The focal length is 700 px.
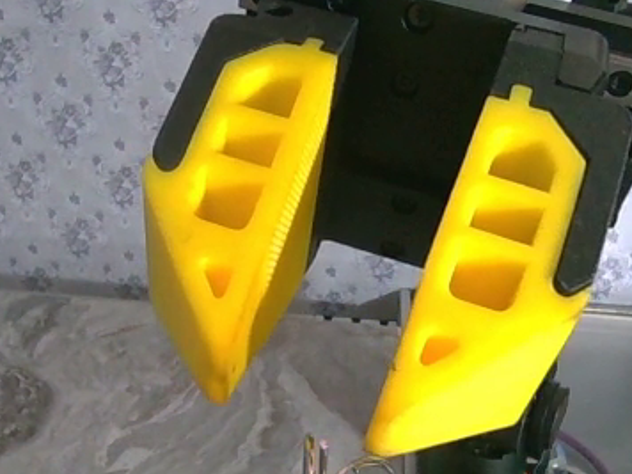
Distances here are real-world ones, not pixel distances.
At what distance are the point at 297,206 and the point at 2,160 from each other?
728mm

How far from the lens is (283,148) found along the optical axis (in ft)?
0.41

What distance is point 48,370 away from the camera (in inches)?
23.75

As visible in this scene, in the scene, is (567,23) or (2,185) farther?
(2,185)

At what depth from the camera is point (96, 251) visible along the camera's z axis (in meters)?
0.80

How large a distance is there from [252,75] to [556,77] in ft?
0.19

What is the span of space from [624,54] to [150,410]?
19.28 inches

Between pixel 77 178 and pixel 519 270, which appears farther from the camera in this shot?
pixel 77 178

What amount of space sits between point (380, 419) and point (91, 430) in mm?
486

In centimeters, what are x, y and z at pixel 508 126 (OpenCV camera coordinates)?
(3.4, -1.9, 12.5)

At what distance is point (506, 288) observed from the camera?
115mm

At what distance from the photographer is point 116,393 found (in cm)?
57.7

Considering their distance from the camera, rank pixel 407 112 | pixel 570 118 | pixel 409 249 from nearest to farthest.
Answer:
pixel 570 118 < pixel 407 112 < pixel 409 249

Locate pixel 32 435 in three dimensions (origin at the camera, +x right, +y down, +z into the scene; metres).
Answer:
(-0.219, 0.153, 0.523)

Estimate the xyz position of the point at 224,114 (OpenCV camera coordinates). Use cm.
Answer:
(-1.7, -2.2, 12.7)

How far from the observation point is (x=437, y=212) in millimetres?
170

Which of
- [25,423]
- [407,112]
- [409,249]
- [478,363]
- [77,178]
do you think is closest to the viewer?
[478,363]

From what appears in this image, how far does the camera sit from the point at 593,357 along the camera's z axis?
661mm

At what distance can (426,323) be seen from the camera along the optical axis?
10.6 centimetres

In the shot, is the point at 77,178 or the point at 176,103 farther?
the point at 77,178

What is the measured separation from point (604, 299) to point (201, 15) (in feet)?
1.68

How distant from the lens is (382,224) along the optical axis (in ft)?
0.58

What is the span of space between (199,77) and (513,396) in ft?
0.26
